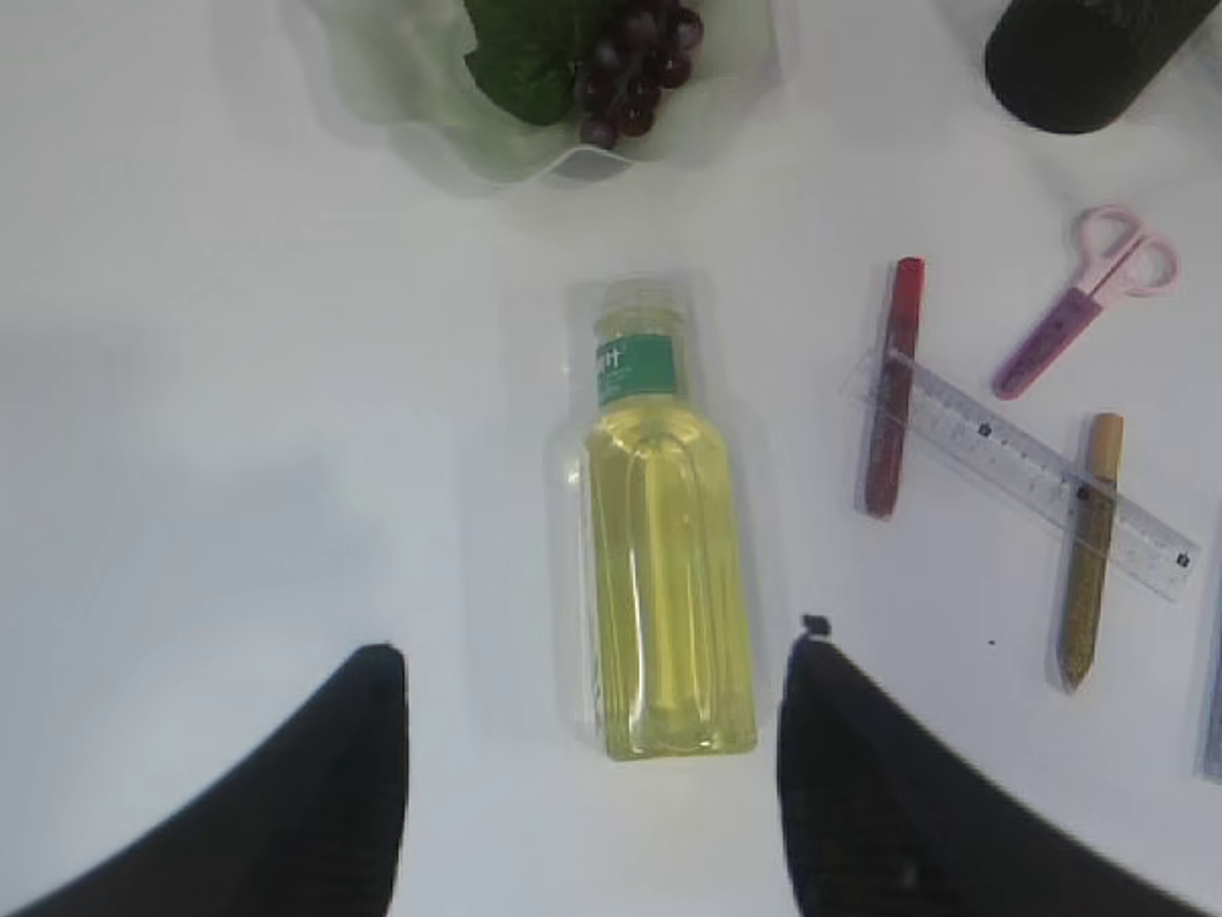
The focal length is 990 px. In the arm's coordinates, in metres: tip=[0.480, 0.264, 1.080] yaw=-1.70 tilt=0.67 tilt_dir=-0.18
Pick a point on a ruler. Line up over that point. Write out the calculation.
Ruler: at (1049, 482)
Where the gripper would land: (552, 742)
Error right in the image ≈ 0.225 m
Error up in the image ≈ 0.117 m
Image right, in the arm's axes = (cos(yaw), sin(yaw)) = (cos(-1.70), sin(-1.70)) = (-0.129, -0.992)
Image up, in the arm's axes = (-sin(yaw), cos(yaw)) = (0.992, -0.129)
Move = error right * image right + error up * image up = 0.225 * (-0.129, -0.992) + 0.117 * (0.992, -0.129) = (0.087, -0.238) m
New position = tip + move = (0.480, 0.264) + (0.087, -0.238) = (0.567, 0.026) m
Length of the move = sqrt(0.087^2 + (-0.238)^2) = 0.253 m
Lined up before moving (within 0.02 m)? 0.253 >= 0.02, so no
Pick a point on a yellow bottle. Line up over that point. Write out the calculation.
Yellow bottle: at (676, 683)
Where the gripper would land: (552, 742)
Error right in the image ≈ 0.046 m
Error up in the image ≈ 0.021 m
Image right, in the arm's axes = (cos(yaw), sin(yaw)) = (cos(-1.70), sin(-1.70)) = (-0.129, -0.992)
Image up, in the arm's axes = (-sin(yaw), cos(yaw)) = (0.992, -0.129)
Move = error right * image right + error up * image up = 0.046 * (-0.129, -0.992) + 0.021 * (0.992, -0.129) = (0.015, -0.048) m
New position = tip + move = (0.480, 0.264) + (0.015, -0.048) = (0.495, 0.216) m
Length of the move = sqrt(0.015^2 + (-0.048)^2) = 0.050 m
Lined up before moving (within 0.02 m)? 0.050 >= 0.02, so no
